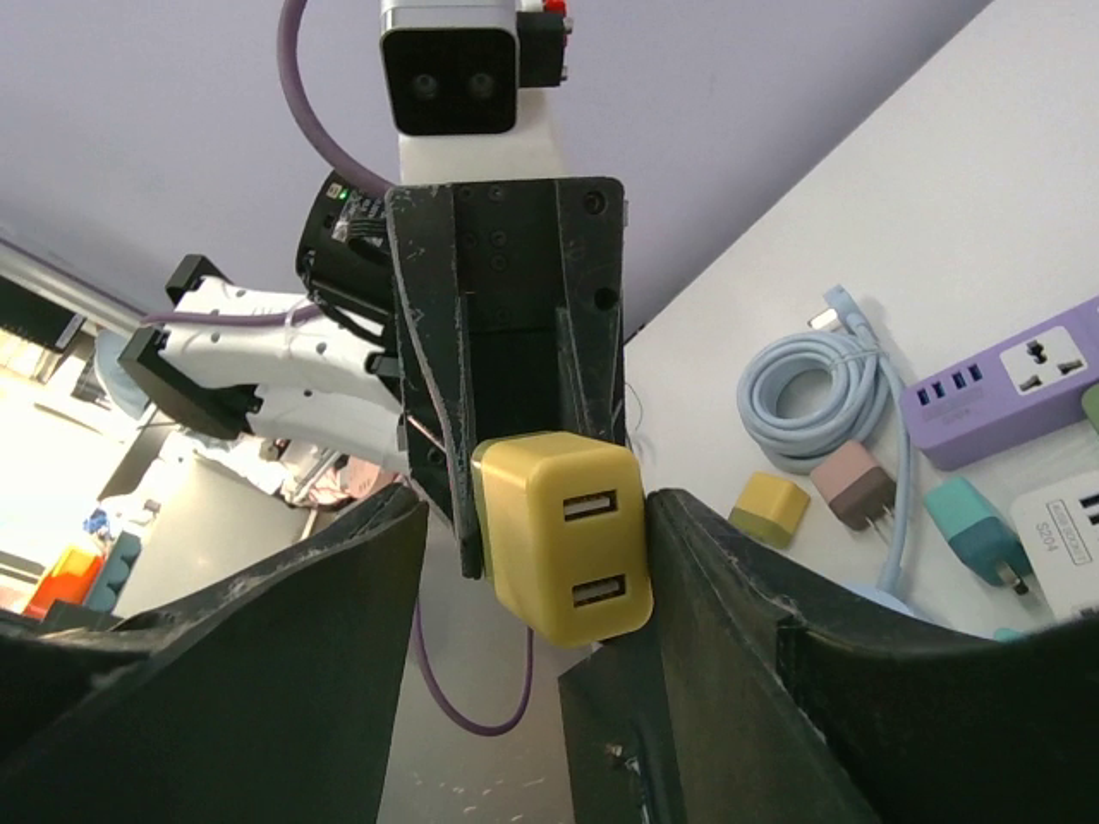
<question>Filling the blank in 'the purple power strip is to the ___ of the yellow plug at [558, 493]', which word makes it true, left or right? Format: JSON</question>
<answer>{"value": "right"}</answer>
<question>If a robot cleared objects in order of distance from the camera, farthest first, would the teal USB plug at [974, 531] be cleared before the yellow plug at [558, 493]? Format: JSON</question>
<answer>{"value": "yes"}</answer>
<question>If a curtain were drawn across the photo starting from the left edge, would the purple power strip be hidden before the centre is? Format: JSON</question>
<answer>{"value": "no"}</answer>
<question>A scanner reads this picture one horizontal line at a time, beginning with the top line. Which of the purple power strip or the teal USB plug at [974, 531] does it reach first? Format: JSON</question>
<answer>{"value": "the purple power strip"}</answer>
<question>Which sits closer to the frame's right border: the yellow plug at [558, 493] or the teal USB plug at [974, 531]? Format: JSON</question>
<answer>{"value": "the teal USB plug"}</answer>
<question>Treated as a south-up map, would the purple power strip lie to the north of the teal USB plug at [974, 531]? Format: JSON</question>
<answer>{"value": "no"}</answer>
